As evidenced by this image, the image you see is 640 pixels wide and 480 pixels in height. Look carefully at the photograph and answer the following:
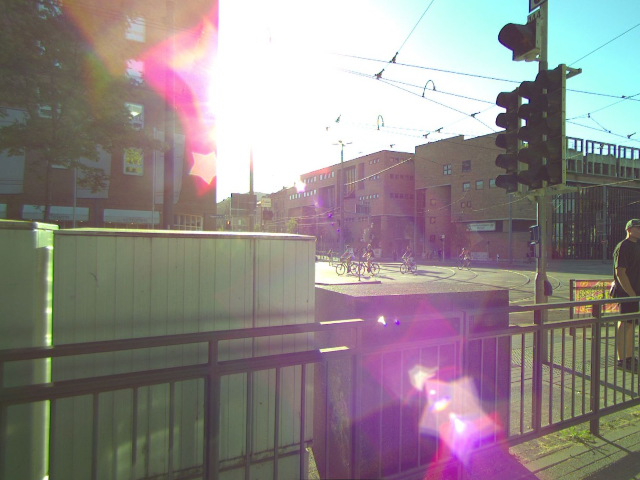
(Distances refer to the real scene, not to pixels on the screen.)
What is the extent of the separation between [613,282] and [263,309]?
24.0 ft

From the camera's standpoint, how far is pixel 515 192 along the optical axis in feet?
16.8

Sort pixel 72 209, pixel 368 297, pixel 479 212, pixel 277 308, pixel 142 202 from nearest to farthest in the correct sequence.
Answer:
pixel 277 308
pixel 368 297
pixel 72 209
pixel 142 202
pixel 479 212

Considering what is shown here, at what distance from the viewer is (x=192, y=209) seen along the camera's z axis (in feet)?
90.9

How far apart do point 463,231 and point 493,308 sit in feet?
181

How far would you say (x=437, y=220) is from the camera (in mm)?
72284

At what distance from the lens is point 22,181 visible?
932 inches

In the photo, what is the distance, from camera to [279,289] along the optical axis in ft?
45.6

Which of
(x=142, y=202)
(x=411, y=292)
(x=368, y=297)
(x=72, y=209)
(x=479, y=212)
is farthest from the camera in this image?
(x=479, y=212)

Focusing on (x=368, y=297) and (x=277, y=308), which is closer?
(x=277, y=308)

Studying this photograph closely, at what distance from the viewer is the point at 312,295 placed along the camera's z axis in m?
12.6

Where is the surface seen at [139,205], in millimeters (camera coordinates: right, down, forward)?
(-11620, -2158, 26299)

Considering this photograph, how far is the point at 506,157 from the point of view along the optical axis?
5.10 metres

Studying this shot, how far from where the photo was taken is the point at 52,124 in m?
14.1

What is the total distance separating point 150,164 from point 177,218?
21.0 ft

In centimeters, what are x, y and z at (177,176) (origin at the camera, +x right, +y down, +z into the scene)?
(-788, -338, 2251)

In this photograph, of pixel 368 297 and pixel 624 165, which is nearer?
pixel 368 297

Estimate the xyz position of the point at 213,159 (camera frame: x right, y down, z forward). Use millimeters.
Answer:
(-7422, -5403, 28161)

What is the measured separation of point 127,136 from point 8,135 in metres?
3.28

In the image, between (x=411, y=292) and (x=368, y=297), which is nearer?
(x=368, y=297)

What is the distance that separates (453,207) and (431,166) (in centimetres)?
918

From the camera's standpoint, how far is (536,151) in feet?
15.4

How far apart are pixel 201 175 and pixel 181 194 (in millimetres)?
1819
